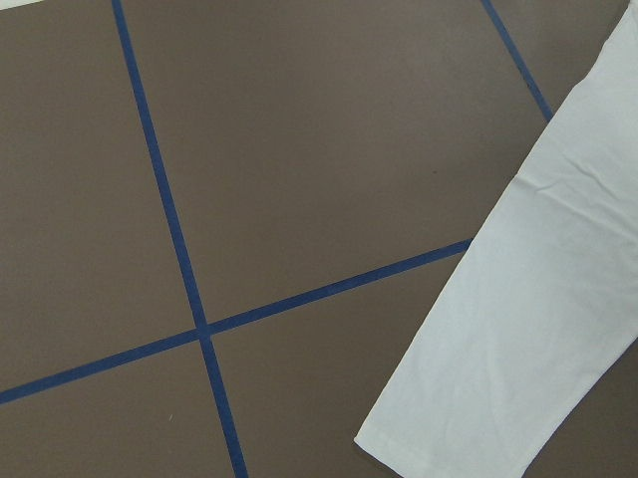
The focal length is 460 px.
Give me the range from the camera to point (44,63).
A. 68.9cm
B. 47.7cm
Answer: B.
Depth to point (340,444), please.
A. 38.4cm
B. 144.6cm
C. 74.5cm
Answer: A.
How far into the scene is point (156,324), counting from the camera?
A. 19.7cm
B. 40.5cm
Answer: B.
